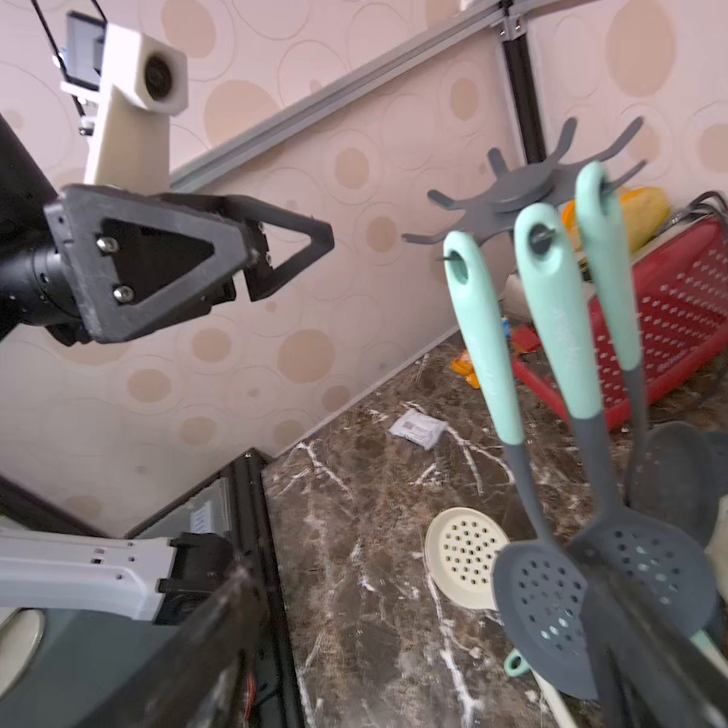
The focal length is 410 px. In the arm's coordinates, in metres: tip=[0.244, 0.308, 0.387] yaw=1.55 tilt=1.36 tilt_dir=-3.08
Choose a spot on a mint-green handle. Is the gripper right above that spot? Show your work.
Mint-green handle: pixel (569, 362)
Going straight down, the gripper lands: below the picture
Error right in the picture ≈ 0.053 m
Error up in the picture ≈ 0.096 m
Picture right, in the arm's axes = (cos(yaw), sin(yaw)) = (cos(1.55), sin(1.55)) = (0.021, 1.000)
Picture up, in the arm's axes = (-sin(yaw), cos(yaw)) = (-1.000, 0.021)
Move = error right * picture right + error up * picture up = 0.053 * (0.021, 1.000) + 0.096 * (-1.000, 0.021) = (-0.095, 0.055) m
Target = tip + move = (0.244, 0.308) + (-0.095, 0.055) = (0.149, 0.363) m
Distance to move = sqrt((-0.095)^2 + 0.055^2) = 0.110 m
Lined up (within 0.02 m)? 0.110 >= 0.02, so no
